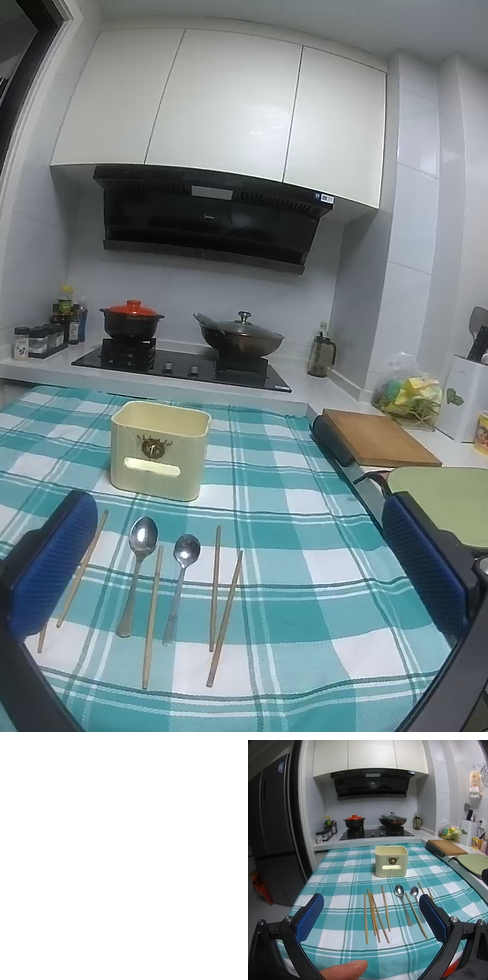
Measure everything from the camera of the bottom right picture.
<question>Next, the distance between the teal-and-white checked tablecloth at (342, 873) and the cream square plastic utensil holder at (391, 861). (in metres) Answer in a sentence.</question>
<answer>The estimated distance from the cream square plastic utensil holder at (391, 861) to the teal-and-white checked tablecloth at (342, 873) is 0.282 m.</answer>
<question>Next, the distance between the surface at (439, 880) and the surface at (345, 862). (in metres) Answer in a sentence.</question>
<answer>The estimated distance from the surface at (345, 862) to the surface at (439, 880) is 0.584 m.</answer>
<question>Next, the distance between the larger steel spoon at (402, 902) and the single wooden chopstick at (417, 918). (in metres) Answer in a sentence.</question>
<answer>The estimated distance from the single wooden chopstick at (417, 918) to the larger steel spoon at (402, 902) is 0.091 m.</answer>
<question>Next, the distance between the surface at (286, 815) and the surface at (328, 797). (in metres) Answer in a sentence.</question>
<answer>The estimated distance from the surface at (328, 797) to the surface at (286, 815) is 0.699 m.</answer>
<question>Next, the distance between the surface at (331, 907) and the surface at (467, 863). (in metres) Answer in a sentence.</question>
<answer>The estimated distance from the surface at (467, 863) to the surface at (331, 907) is 0.727 m.</answer>
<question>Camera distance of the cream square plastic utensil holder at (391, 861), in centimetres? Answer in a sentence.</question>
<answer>From where the picture was taken, the cream square plastic utensil holder at (391, 861) is about 52.3 cm away.</answer>
